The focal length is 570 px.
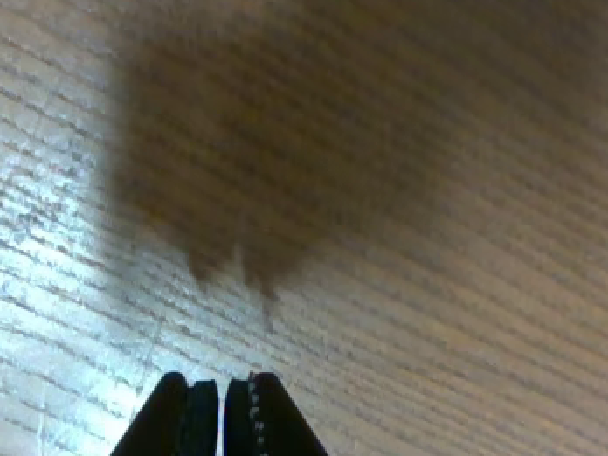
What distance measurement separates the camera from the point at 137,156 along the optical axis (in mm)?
105

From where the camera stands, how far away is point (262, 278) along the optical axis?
0.384ft

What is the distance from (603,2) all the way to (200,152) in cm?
8.0

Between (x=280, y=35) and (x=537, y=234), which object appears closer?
(x=280, y=35)

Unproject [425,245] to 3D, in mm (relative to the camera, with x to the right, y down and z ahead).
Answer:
(24, 3, 121)

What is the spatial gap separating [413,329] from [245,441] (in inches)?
2.22

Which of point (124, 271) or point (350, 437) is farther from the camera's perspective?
point (350, 437)

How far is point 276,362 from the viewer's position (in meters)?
0.123

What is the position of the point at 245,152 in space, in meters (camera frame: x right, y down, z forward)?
(-0.011, -0.015, 0.109)

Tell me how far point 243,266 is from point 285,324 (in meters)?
0.016

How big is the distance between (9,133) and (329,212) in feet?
0.209

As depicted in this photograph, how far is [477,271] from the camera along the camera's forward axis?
0.125 m

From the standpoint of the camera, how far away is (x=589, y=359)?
13.6 centimetres

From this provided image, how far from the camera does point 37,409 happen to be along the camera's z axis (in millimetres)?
117

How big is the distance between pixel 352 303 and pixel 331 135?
0.117ft

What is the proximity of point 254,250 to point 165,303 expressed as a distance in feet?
0.070

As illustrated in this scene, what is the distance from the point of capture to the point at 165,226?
4.34 inches

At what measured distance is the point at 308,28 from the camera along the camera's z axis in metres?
0.104

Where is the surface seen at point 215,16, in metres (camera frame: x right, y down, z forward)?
(-0.016, -0.038, 0.101)

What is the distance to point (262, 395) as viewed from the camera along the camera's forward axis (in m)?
0.085
